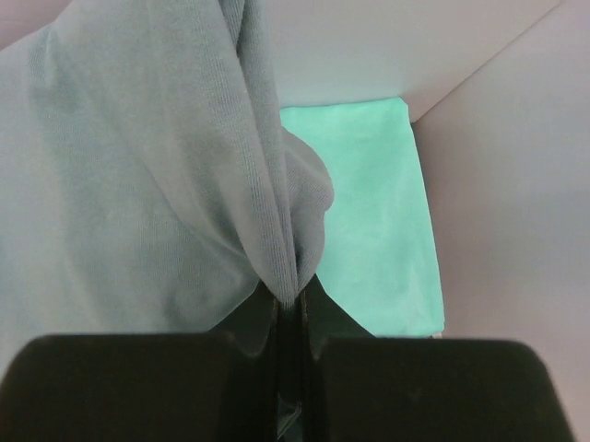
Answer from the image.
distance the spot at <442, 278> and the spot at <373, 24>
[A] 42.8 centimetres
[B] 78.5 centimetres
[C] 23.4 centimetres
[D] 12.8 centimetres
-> [C] 23.4 centimetres
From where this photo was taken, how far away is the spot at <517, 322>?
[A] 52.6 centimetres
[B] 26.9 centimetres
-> [B] 26.9 centimetres
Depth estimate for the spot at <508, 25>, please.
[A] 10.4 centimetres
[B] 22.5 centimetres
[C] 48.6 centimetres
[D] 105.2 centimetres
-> [B] 22.5 centimetres
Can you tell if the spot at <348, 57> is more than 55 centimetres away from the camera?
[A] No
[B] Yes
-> [A] No
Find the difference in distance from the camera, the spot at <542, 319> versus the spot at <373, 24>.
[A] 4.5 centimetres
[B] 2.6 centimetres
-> [A] 4.5 centimetres
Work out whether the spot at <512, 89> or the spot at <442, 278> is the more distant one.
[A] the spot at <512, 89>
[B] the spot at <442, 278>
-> [B] the spot at <442, 278>
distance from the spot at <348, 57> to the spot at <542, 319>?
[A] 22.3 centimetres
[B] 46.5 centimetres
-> [A] 22.3 centimetres
